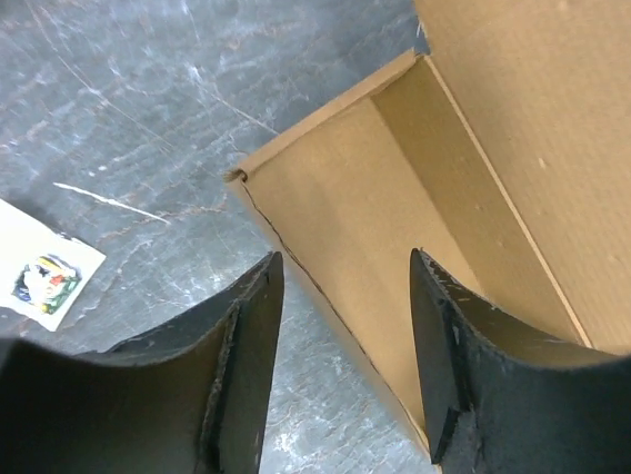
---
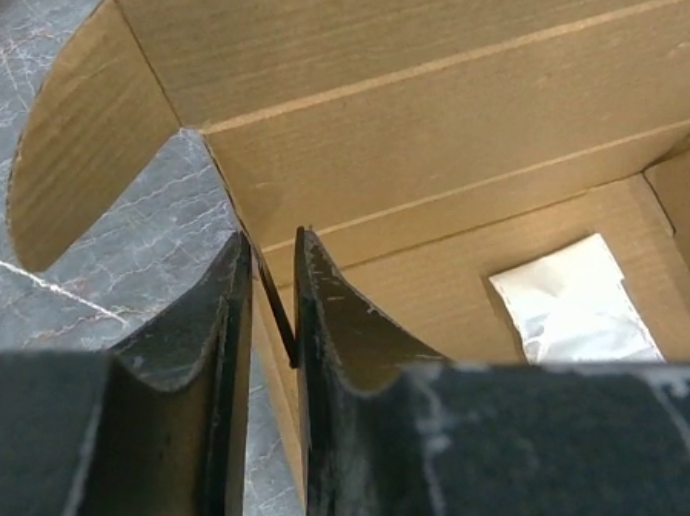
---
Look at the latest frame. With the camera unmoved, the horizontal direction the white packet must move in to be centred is left.
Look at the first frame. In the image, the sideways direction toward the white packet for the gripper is left.
